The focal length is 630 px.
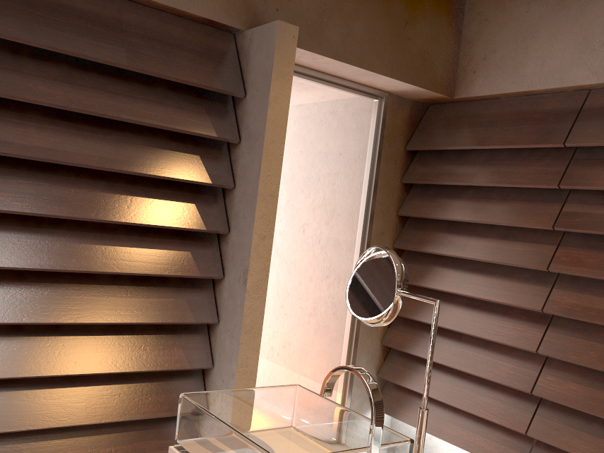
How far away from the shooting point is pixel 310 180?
3.28 metres

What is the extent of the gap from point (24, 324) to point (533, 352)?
2.16 meters

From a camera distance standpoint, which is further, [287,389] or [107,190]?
[107,190]

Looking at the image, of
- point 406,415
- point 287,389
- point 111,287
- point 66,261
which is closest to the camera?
point 287,389

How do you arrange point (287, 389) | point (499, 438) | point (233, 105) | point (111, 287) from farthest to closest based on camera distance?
1. point (499, 438)
2. point (233, 105)
3. point (111, 287)
4. point (287, 389)

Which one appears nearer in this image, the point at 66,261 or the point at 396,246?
the point at 66,261

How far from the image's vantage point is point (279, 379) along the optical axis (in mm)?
3262

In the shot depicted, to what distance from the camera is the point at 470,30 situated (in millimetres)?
3419

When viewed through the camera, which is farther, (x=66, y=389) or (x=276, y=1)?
(x=276, y=1)

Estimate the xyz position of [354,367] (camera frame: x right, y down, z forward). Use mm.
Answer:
(101, 272, 1207)

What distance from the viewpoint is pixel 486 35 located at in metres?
3.33

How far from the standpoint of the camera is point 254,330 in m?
2.51

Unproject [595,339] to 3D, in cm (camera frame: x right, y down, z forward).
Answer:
(126, 48, 270)

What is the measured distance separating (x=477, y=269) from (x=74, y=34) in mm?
2188

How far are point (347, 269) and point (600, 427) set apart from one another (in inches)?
56.6

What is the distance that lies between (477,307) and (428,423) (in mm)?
683

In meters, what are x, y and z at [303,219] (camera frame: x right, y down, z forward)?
(0.01, -0.03, 3.27)

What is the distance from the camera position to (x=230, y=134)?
8.45ft

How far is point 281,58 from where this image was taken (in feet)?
8.13

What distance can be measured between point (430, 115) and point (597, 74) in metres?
1.00

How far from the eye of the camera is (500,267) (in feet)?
10.3

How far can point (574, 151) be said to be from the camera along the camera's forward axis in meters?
2.91

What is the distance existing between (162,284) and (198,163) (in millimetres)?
510
